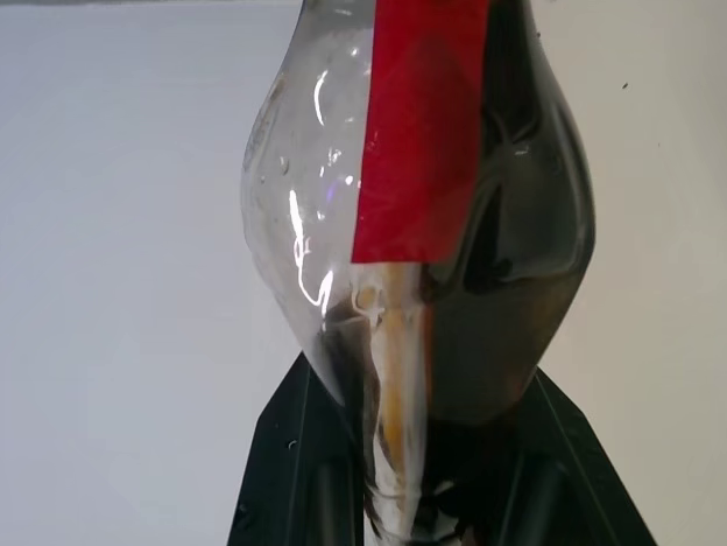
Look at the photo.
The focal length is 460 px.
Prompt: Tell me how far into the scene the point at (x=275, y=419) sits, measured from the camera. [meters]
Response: That's 0.068 m.

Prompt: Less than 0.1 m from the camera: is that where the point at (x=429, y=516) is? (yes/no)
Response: yes

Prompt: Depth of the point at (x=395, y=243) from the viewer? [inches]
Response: 2.4 in or so.

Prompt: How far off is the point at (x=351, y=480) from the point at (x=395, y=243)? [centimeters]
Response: It comes to 3.3 cm.

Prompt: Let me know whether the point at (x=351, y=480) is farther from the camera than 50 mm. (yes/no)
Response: yes

